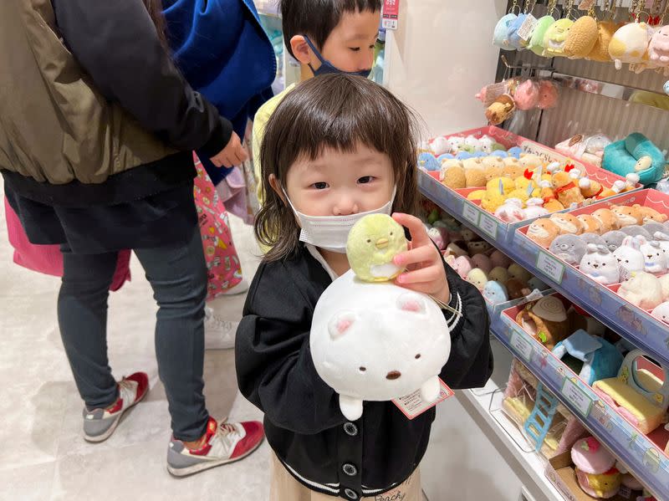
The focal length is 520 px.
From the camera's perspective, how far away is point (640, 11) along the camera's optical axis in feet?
3.92

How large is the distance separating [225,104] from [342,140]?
2.45ft

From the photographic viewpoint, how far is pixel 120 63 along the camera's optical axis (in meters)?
0.97

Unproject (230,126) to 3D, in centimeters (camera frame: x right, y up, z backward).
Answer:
(-25, 30, -125)

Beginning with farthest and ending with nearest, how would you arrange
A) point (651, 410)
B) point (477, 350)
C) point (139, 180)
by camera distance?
point (139, 180) > point (651, 410) > point (477, 350)

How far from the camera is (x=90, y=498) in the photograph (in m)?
1.51

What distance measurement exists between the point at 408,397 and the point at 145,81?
76cm

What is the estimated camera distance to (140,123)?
1.09m

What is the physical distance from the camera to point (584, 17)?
1219 millimetres

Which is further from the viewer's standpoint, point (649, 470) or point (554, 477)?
point (554, 477)

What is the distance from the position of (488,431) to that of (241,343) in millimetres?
812

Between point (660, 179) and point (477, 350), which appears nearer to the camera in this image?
point (477, 350)

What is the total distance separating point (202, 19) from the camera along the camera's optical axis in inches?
45.4

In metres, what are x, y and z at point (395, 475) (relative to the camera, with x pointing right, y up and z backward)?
(0.10, -0.37, -0.86)

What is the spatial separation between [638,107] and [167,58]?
3.90 ft

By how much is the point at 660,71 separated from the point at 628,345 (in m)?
0.63

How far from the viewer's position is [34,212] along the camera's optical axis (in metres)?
1.23

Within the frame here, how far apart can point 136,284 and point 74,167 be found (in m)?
1.61

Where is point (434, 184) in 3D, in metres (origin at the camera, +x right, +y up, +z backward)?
(0.27, 0.18, -1.43)

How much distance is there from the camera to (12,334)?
2.17 m

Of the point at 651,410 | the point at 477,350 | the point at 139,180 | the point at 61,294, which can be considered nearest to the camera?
the point at 477,350

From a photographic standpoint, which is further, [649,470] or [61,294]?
[61,294]

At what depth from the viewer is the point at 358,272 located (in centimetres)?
61
